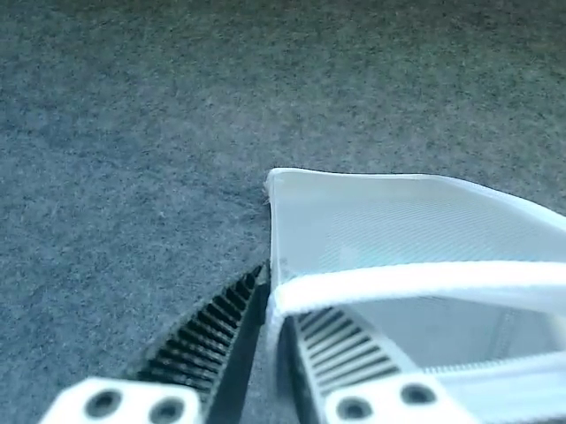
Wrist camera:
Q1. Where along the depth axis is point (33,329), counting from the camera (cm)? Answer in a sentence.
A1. The camera is separated from point (33,329) by 27.7 cm.

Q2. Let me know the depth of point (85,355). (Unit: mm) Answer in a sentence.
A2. Along the camera's viewing axis, point (85,355) is 267 mm out.

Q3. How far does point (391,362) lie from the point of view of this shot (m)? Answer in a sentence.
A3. The distance from the camera to point (391,362) is 0.085 m.

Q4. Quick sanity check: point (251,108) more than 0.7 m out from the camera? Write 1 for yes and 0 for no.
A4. 0

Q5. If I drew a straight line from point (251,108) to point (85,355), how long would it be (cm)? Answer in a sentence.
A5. As the crow flies, point (251,108) to point (85,355) is 22.4 cm.

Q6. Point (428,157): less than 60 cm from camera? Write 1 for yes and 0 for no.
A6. 1

